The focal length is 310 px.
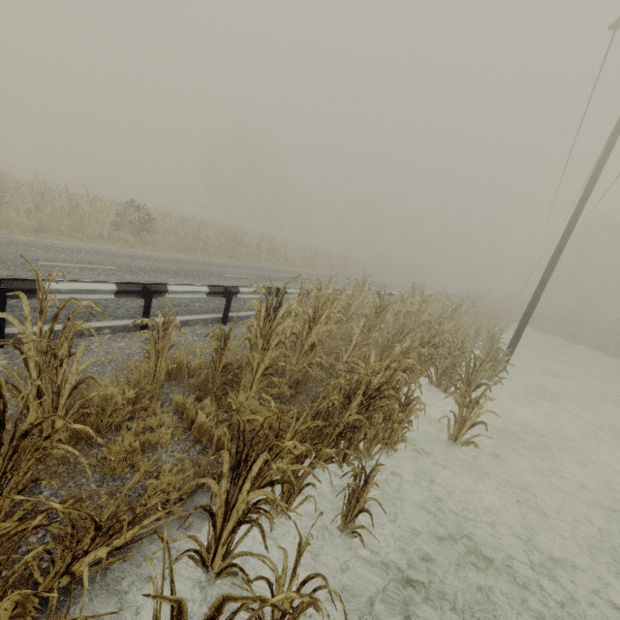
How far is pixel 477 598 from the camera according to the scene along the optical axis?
3.39m

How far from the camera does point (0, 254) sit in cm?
734

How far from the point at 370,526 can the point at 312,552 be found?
0.91m

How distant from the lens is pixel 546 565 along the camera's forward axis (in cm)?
411

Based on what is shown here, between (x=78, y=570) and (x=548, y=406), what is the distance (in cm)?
1333

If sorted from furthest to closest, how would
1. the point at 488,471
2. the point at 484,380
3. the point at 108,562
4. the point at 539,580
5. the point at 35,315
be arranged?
the point at 484,380 > the point at 488,471 > the point at 35,315 > the point at 539,580 > the point at 108,562

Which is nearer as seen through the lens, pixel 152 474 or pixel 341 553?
pixel 152 474

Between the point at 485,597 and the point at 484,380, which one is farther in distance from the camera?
the point at 484,380

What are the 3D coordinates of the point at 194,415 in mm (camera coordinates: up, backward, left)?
(-1296, -3822, 1427)

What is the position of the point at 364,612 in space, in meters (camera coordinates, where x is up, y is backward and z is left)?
(-2.86, -2.93, -0.52)

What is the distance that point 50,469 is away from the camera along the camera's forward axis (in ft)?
8.80

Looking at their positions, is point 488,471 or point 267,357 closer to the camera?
point 267,357

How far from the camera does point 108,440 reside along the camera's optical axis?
3365 millimetres

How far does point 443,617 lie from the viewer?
3098mm

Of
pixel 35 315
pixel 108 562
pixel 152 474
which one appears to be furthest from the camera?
pixel 35 315

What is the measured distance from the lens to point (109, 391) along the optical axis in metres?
3.25

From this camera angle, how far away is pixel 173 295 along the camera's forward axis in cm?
655

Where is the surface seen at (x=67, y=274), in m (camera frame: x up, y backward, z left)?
(0.83, -7.27, 5.69)
